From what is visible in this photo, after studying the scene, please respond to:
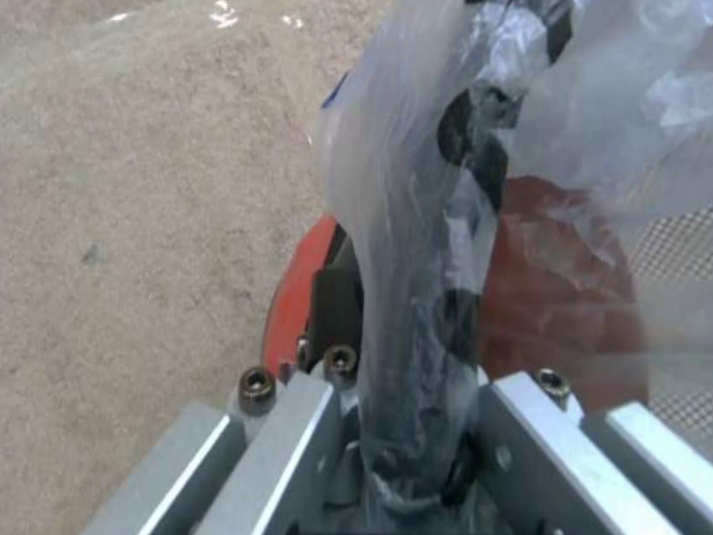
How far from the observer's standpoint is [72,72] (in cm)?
34.7

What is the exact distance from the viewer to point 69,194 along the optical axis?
332 millimetres

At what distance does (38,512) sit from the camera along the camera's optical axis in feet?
0.966

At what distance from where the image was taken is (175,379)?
13.37 inches

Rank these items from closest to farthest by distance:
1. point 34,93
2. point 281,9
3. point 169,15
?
1. point 34,93
2. point 169,15
3. point 281,9

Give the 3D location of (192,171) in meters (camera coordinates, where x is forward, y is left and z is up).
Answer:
(0.370, 0.149, 0.066)

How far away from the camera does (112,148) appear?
349mm

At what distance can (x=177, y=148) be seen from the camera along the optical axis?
369 mm

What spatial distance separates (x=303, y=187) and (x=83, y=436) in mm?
245

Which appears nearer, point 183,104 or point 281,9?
point 183,104

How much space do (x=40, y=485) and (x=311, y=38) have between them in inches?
15.25

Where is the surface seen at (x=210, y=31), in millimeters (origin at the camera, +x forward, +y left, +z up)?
(398, 143, 174)

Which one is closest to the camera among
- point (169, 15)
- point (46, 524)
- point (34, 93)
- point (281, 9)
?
point (46, 524)

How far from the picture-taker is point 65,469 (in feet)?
0.997

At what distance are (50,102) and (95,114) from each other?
0.035m

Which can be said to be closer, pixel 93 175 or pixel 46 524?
pixel 46 524

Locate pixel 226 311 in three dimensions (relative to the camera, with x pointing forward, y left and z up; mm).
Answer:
(363, 114, -29)

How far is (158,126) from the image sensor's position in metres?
0.366

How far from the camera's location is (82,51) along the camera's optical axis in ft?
1.157

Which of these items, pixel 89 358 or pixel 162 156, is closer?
pixel 89 358

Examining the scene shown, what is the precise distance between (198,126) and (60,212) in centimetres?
12.7

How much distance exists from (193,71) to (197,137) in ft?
0.165

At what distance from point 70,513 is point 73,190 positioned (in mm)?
190
